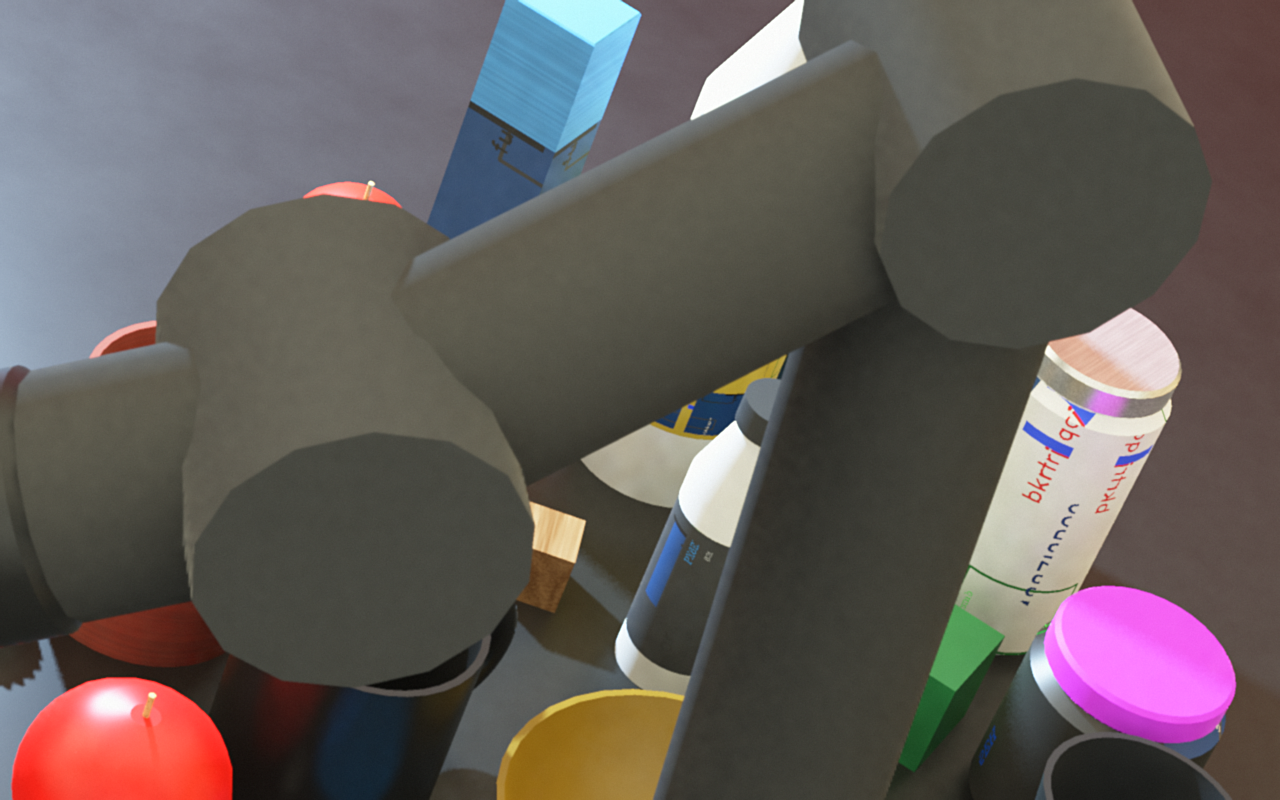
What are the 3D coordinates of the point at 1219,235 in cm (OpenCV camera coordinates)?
(30.1, -8.6, 198.7)

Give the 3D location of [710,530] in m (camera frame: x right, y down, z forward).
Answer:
(0.028, 0.052, 1.517)

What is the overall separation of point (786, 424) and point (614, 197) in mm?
107

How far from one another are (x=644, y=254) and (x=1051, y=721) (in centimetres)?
67.8

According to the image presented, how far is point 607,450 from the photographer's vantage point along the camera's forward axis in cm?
165.9

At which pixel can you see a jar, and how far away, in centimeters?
(1106, 688), 150.8 centimeters

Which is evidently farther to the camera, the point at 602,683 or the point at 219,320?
the point at 602,683

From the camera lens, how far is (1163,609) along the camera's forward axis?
1.560 meters

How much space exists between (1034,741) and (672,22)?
57.3cm

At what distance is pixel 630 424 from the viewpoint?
0.903 m

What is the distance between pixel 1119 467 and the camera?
1.592 meters

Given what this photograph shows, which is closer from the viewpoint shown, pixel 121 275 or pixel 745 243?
pixel 745 243

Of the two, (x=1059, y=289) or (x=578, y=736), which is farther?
(x=578, y=736)

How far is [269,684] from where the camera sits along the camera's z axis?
4.601ft

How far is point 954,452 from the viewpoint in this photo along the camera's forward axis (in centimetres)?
95.7

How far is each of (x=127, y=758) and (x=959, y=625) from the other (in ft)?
1.303

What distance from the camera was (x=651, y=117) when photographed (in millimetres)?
1903

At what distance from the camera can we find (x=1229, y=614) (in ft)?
5.695
